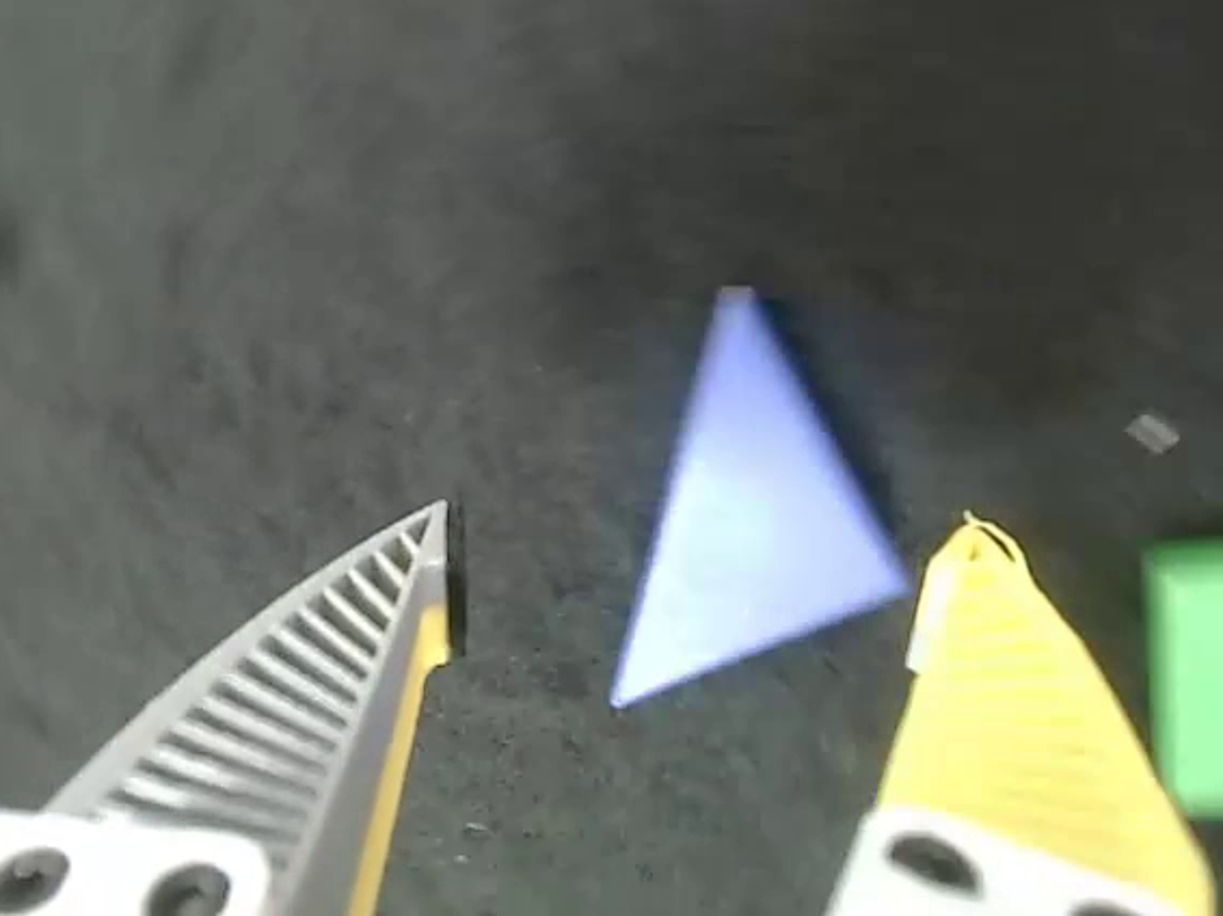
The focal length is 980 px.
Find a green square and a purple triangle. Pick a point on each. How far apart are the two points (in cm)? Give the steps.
Green square: pixel (1193, 677), depth ≈ 12.4 cm
Purple triangle: pixel (761, 504), depth ≈ 14.1 cm
Gap in the image plane ≈ 5.4 cm
Depth gap = 14.1 - 12.4 = 1.7 cm
Straight-line distance = sqrt(gap in the image plane^2 + depth gap^2) = sqrt(5.4^2 + 1.7^2) = 5.7 cm
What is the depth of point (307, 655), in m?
0.098
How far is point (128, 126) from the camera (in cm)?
15.5
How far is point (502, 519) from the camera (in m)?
0.155
